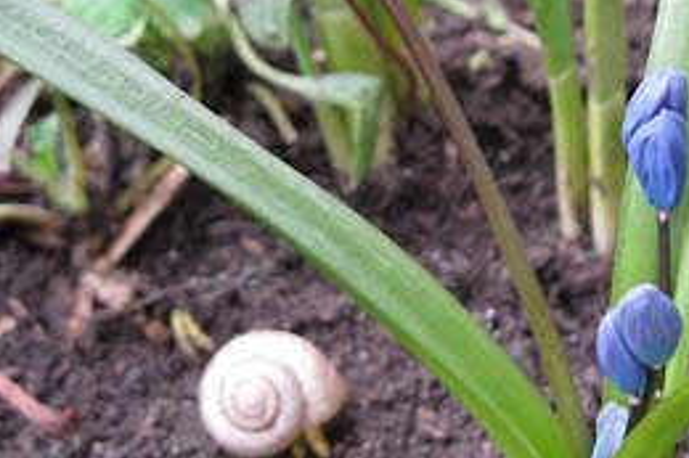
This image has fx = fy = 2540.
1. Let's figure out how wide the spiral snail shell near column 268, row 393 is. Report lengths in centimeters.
1.6 cm.
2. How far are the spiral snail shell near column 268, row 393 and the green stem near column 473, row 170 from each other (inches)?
2.2 in.
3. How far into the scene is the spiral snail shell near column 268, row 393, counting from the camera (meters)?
0.333 m.
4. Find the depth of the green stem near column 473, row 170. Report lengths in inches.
11.6 in.
